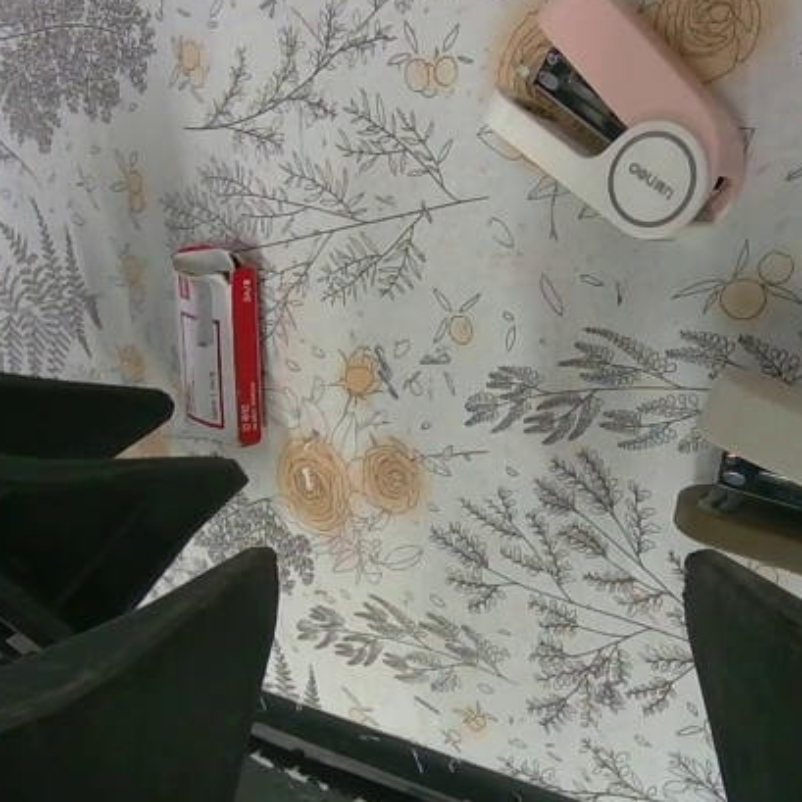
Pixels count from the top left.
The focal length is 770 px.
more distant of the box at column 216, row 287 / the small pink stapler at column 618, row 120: The box.
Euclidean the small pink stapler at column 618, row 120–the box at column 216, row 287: 6.4in.
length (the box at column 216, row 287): 3.0in.
